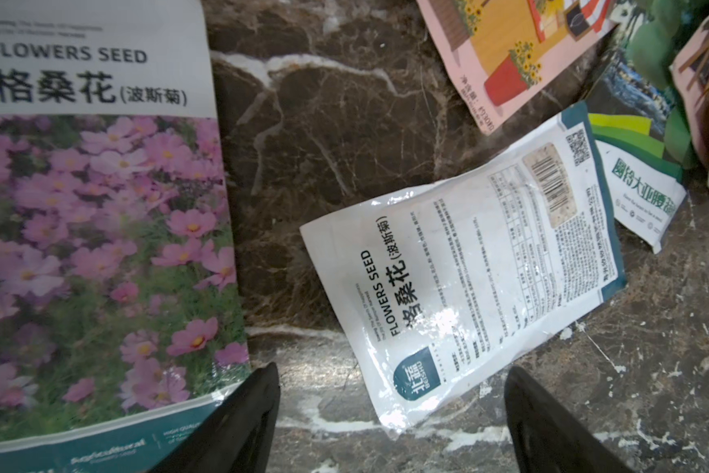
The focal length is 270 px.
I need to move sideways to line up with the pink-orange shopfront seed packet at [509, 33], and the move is 6.5 cm to the right.
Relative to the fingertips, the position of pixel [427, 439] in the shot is lower.
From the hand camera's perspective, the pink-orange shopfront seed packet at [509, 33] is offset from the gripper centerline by 10.9 cm up.
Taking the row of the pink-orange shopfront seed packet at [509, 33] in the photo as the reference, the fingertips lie below it.
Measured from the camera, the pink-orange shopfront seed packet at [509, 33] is 14.6 cm away.
